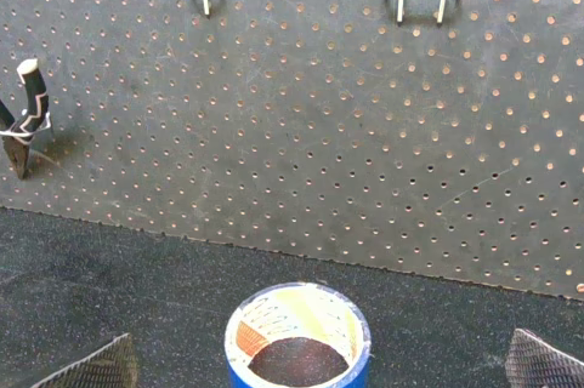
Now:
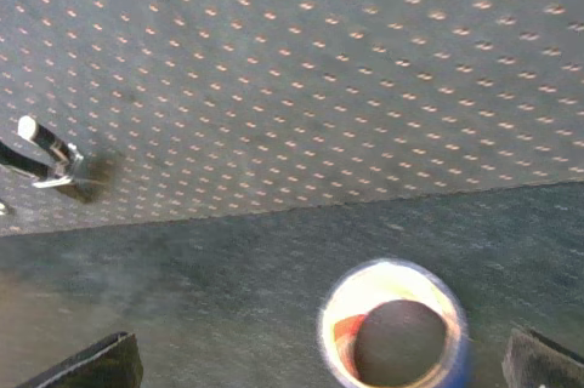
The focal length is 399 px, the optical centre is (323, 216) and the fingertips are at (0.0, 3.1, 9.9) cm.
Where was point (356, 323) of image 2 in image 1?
[257, 346]
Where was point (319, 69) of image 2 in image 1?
[305, 116]
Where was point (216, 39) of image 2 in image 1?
[231, 63]
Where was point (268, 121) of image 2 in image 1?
[243, 148]
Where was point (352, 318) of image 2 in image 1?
[258, 335]
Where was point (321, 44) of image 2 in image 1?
[313, 95]
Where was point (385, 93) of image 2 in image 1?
[351, 153]
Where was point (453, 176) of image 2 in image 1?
[383, 250]
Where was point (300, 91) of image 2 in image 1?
[282, 129]
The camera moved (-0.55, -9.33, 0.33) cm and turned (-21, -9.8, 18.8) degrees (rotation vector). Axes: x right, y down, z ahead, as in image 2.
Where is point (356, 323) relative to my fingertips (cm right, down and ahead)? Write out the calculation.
In image 1: (257, 346)
Lens distortion: small
With the camera's turn undone = (257, 346) rotated by (21, 9.8, -18.8) degrees = (346, 200)
Shift in y = 200 - 323 = -123 px
Pixels from centre = 200 - 216 = -16 px
Depth = (focal length × move down - pixels from centre × move ahead) / shift = (399 × (-9.33) - (-16) × 0.33) / (-123) = (-3722.67 - (-5.28)) / (-123) = -3717.39 / (-123) = 30.2 cm
Right of the camera = (x - centre x) × depth / focal length = (356 - 323) × 30.2 / 399 = 2.5 cm
Down from the camera = (y - centre y) × depth / focal length = (323 - 216) × 30.2 / 399 = 8.1 cm
Offset = (right, down, depth) - fingertips = (2.5, 8.1, 30.2) - (0.0, 3.1, 9.9) = (2.5, 5.0, 20.3) cm
Between the fingers? no
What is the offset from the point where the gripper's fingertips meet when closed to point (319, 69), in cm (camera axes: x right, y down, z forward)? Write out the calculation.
In image 1: (305, 116)
Lens distortion: small
With the camera's turn undone = (305, 116) rotated by (21, 9.8, -18.8) degrees = (312, -59)
Shift in y = -59 - 69 = -128 px
Pixels from centre = -59 - 216 = -275 px
Depth = (focal length × move down - pixels from centre × move ahead) / shift = (399 × (-9.33) - (-275) × 0.33) / (-128) = (-3722.67 - (-90.75)) / (-128) = -3631.92 / (-128) = 28.4 cm
Right of the camera = (x - centre x) × depth / focal length = (319 - 323) × 28.4 / 399 = -0.3 cm
Down from the camera = (y - centre y) × depth / focal length = (69 - 216) × 28.4 / 399 = -10.5 cm
Offset = (right, down, depth) - fingertips = (-0.3, -10.5, 28.4) - (0.0, 3.1, 9.9) = (-0.3, -13.6, 18.5) cm
Between the fingers? no
